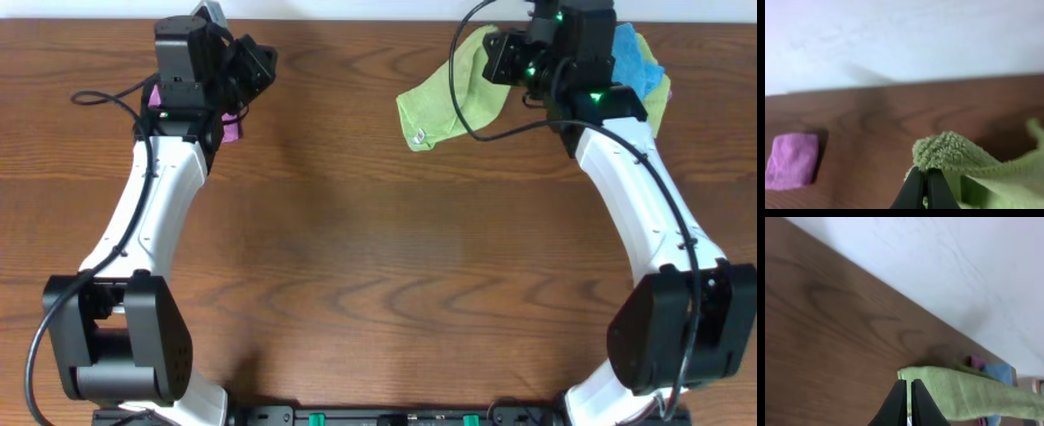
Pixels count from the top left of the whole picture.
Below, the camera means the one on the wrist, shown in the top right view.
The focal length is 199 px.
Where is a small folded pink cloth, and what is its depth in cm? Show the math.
Pixel: (789, 160)
Edge pixels: (781, 190), (795, 133)
Apparent span = sqrt((795 - 781)**2 + (190 - 133)**2) = 59 px
Real span ~ 13.2 cm
Depth = focal length * real span / apparent span = 199 * 13.2 / 59 = 44.5 cm
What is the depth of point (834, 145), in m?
0.49
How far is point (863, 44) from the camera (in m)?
0.45
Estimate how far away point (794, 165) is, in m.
0.47
